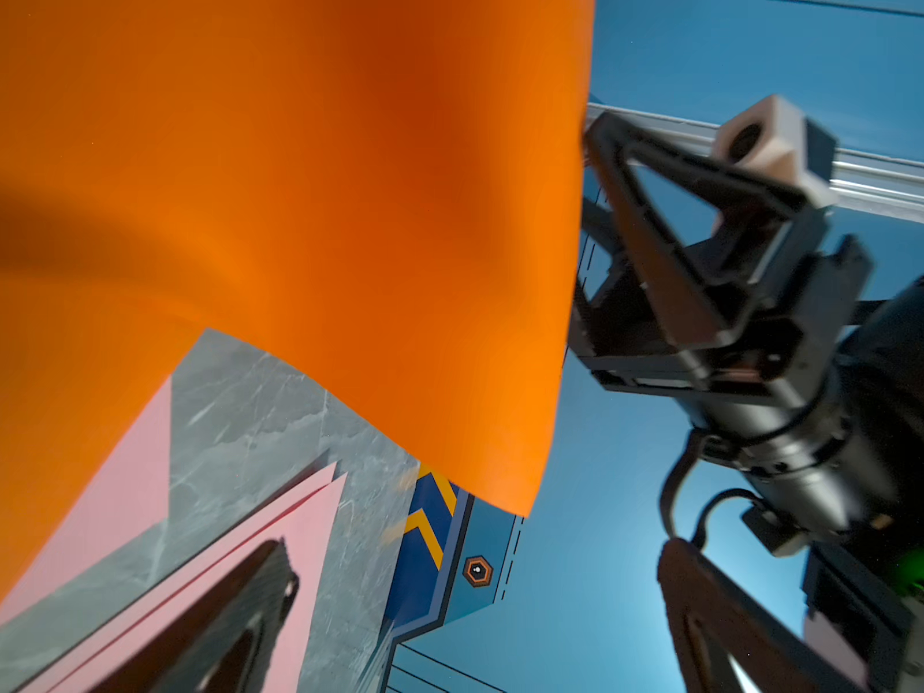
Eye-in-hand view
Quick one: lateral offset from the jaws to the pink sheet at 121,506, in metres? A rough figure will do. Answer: left by 0.11
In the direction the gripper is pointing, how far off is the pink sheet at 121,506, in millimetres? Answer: 24
